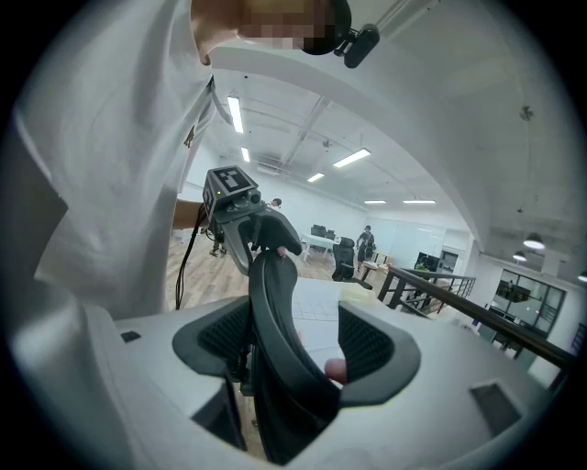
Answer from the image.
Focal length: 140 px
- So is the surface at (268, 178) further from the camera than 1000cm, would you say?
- No
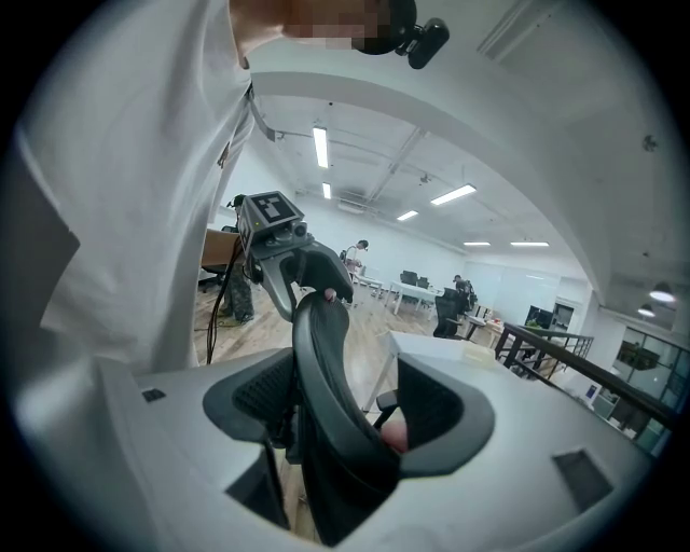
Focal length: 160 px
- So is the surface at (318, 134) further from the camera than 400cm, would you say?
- No
